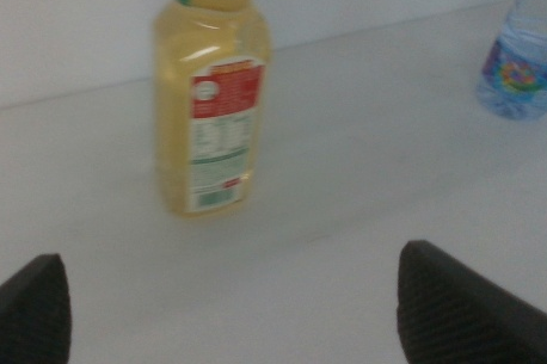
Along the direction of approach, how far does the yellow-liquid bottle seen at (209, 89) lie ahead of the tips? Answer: 19.0 centimeters
